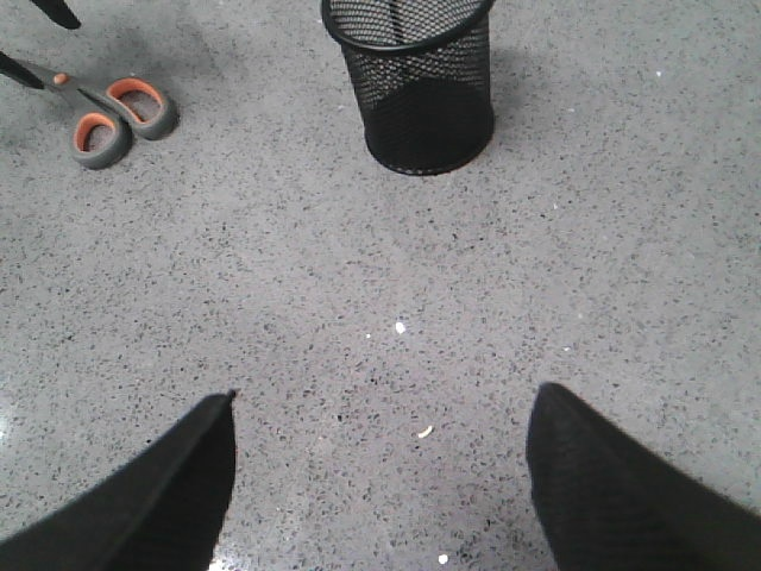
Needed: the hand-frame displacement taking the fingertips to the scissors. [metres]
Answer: left 0.207 / up 0.034 / forward 0.355
